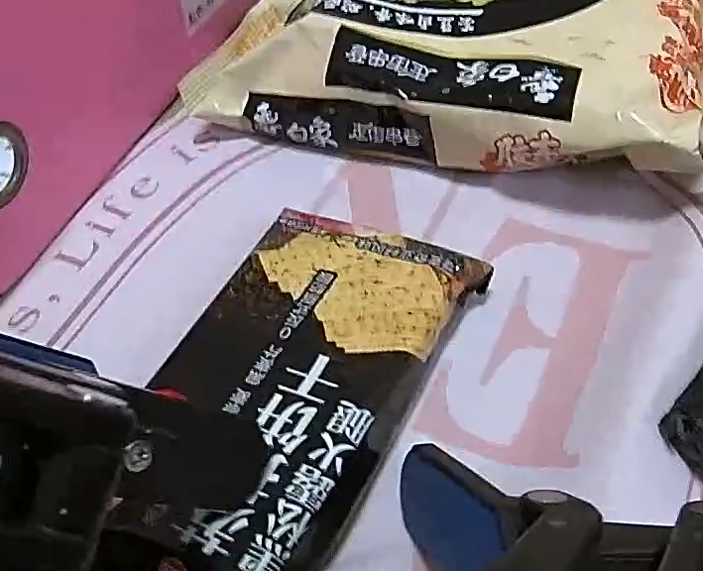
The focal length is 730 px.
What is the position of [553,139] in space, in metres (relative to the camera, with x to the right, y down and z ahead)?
(0.062, -0.043, 0.214)

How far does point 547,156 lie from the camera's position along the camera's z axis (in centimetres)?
21.9

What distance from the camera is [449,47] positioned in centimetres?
23.6

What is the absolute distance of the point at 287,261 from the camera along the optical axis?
206mm

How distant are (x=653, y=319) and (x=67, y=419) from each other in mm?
163

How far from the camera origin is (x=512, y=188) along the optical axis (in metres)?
0.23

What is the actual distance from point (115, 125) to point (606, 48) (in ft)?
0.56

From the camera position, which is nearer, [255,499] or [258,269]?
[255,499]

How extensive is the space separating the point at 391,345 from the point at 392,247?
36 mm

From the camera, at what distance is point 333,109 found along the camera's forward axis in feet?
0.80

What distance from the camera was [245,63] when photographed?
251mm

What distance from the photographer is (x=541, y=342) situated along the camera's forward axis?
0.20 m

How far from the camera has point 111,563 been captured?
0.14 meters

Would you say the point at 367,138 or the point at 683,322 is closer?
the point at 683,322

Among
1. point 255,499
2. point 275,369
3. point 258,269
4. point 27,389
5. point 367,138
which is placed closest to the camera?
point 27,389

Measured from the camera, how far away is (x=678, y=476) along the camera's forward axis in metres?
0.16

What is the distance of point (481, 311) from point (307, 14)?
0.416 feet

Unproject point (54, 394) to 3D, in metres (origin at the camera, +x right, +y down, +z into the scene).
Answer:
(-0.034, 0.013, 0.081)

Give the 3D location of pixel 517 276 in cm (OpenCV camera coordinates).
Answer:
(4.8, -0.3, 21.1)

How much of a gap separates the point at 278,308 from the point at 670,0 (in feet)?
0.61

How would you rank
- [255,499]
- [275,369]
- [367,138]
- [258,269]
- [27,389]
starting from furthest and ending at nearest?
1. [367,138]
2. [258,269]
3. [275,369]
4. [255,499]
5. [27,389]

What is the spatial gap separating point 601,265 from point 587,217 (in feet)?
0.07

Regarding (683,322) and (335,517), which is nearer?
(335,517)
